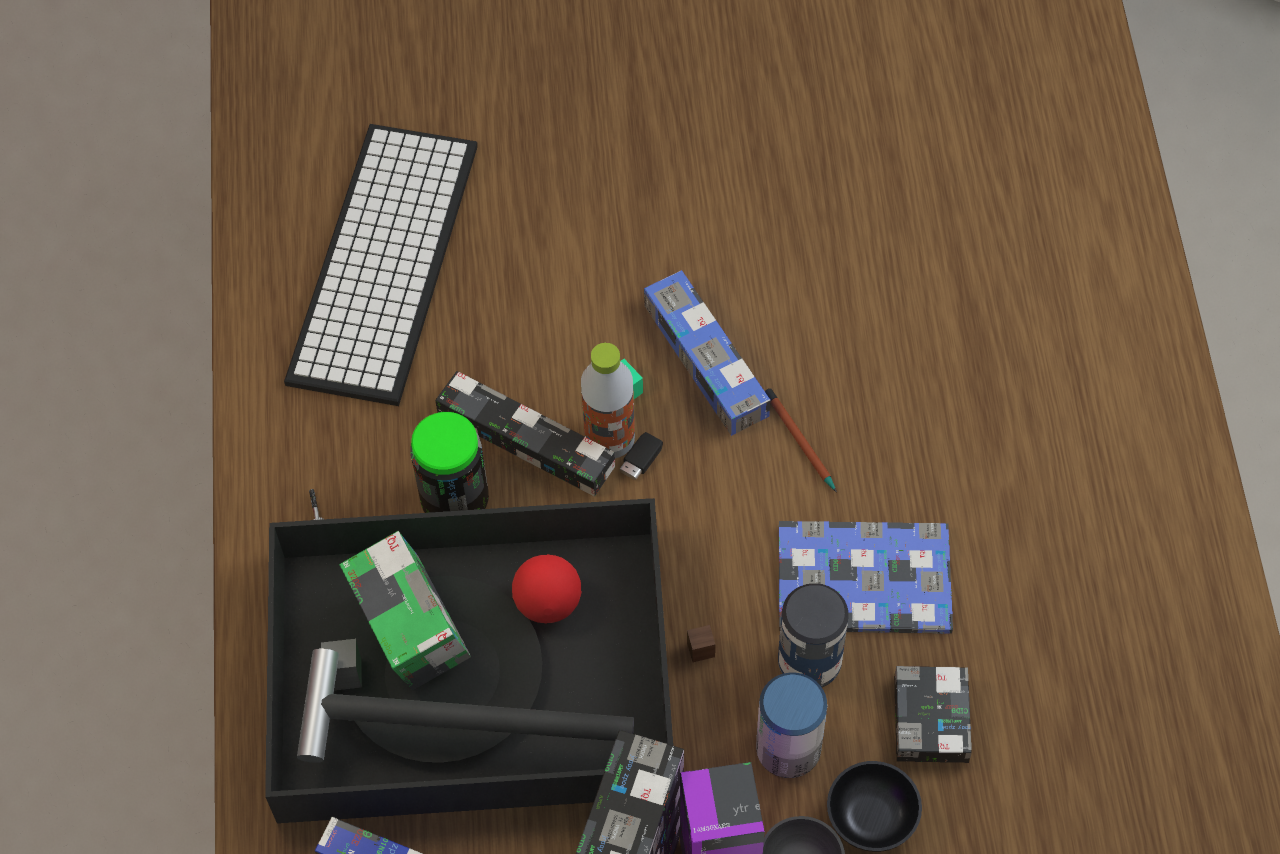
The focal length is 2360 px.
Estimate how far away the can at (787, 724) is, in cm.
228.8
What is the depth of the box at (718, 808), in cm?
215.1
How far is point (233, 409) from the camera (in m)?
2.599
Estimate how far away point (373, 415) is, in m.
2.593
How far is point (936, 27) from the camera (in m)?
2.844
